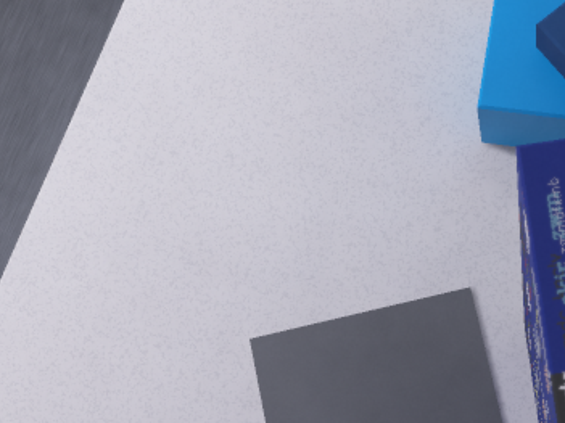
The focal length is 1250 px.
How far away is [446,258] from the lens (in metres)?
0.588

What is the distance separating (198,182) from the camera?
2.040 feet

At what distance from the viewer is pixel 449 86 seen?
609 millimetres

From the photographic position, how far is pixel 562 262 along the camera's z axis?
0.287 m

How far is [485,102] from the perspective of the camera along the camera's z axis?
54.7 centimetres

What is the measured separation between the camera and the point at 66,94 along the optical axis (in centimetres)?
152.0
